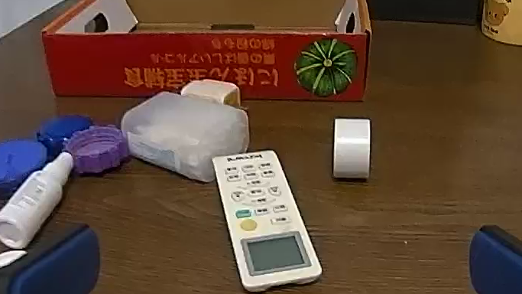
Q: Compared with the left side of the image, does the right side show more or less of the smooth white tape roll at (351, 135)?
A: More.
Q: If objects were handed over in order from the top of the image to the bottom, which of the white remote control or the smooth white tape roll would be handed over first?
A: The smooth white tape roll.
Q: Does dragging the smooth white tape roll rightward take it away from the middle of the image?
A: Yes.
